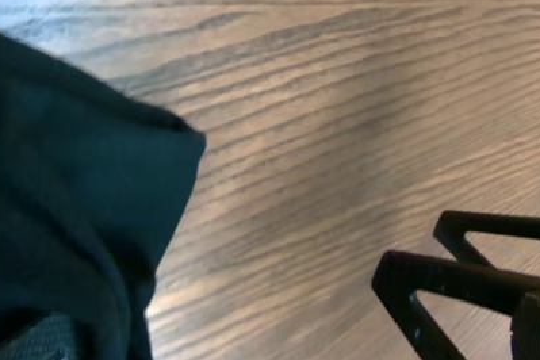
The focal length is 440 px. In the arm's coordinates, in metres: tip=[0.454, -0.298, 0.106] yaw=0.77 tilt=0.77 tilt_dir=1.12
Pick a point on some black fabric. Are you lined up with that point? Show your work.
Black fabric: pixel (35, 175)
Spot straight below the gripper: (121, 189)
Offset right in the picture ≈ -0.029 m
Offset up in the picture ≈ 0.012 m
Picture right, in the arm's axes = (cos(yaw), sin(yaw)) = (cos(0.77), sin(0.77)) = (0.718, 0.696)
Picture up, in the arm's axes = (-sin(yaw), cos(yaw)) = (-0.696, 0.718)
Move = offset right × picture right + offset up × picture up = -0.029 × (0.718, 0.696) + 0.012 × (-0.696, 0.718) = (-0.029, -0.012) m
Target = tip + move = (0.454, -0.298) + (-0.029, -0.012) = (0.425, -0.310) m
Length of the move = √((-0.029)² + (-0.012)²) = 0.031 m
Lined up (within 0.02 m)? 0.031 ≥ 0.02, so no
